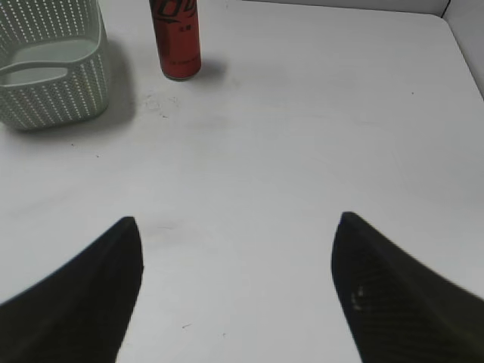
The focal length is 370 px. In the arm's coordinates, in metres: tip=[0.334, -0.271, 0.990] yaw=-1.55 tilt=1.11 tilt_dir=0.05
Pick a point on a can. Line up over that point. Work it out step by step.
Can: pixel (176, 38)
Spot straight below the gripper: below the image
Gap right in the image ~ -0.085 m
Gap up in the image ~ 0.383 m
Image right, in the arm's axes = (cos(yaw), sin(yaw)) = (cos(-1.55), sin(-1.55)) = (0.021, -1.000)
Image up, in the arm's axes = (-sin(yaw), cos(yaw)) = (1.000, 0.021)
Move = gap right * image right + gap up * image up = -0.085 * (0.021, -1.000) + 0.383 * (1.000, 0.021) = (0.381, 0.093) m
New position = tip + move = (0.334, -0.271) + (0.381, 0.093) = (0.715, -0.178) m
Distance to move = sqrt(0.381**2 + 0.093**2) = 0.392 m
Lined up to begin with (within 0.02 m)? 0.392 >= 0.02, so no
